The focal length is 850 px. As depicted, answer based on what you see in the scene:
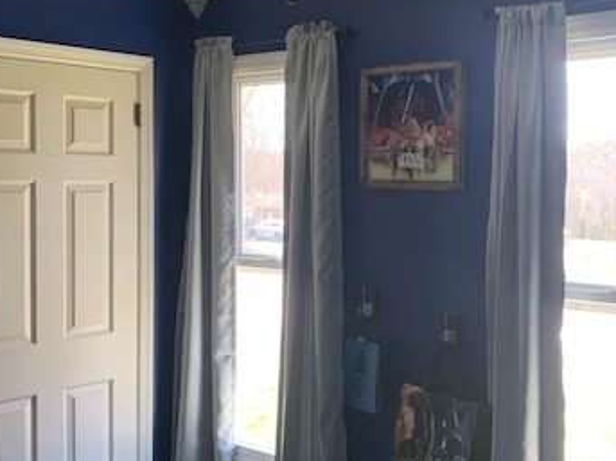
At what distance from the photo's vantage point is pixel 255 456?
3601mm

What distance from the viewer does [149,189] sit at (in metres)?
3.61

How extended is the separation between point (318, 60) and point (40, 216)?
3.91ft

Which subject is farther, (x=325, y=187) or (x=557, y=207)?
(x=325, y=187)

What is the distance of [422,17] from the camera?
2.95 meters

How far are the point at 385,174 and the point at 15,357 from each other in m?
1.52

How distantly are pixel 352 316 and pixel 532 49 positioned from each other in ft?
3.96

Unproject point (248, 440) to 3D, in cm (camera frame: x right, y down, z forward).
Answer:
(-25, 89, 368)

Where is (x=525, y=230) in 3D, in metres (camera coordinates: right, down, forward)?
(0.67, 0.00, 2.56)

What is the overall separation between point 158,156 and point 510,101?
1641mm

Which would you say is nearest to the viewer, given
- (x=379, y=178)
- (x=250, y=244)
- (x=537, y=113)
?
(x=537, y=113)

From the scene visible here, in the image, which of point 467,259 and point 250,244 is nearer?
point 467,259

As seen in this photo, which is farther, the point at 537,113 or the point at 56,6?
the point at 56,6

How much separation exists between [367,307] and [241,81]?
1.15m

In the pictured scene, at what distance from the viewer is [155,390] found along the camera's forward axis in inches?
146

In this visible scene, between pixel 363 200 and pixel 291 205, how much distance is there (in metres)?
0.28

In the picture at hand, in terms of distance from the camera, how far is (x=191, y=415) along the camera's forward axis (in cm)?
364

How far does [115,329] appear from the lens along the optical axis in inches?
139

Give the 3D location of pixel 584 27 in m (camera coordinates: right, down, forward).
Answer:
(0.85, -0.62, 2.53)

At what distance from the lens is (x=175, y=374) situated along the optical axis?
3714mm

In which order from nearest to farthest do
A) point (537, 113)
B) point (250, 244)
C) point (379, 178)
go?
1. point (537, 113)
2. point (379, 178)
3. point (250, 244)

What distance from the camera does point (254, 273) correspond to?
3.63 metres

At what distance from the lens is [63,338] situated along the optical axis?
11.1ft
